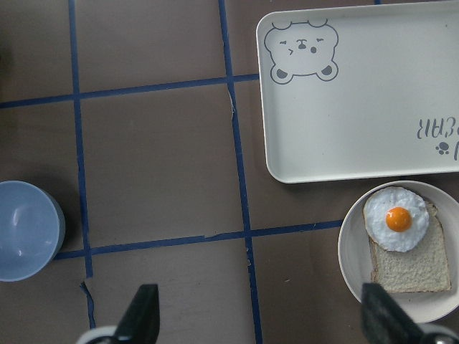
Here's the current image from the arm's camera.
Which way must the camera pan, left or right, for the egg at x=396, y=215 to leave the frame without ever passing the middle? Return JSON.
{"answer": "left"}
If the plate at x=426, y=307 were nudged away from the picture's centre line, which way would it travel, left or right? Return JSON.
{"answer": "right"}
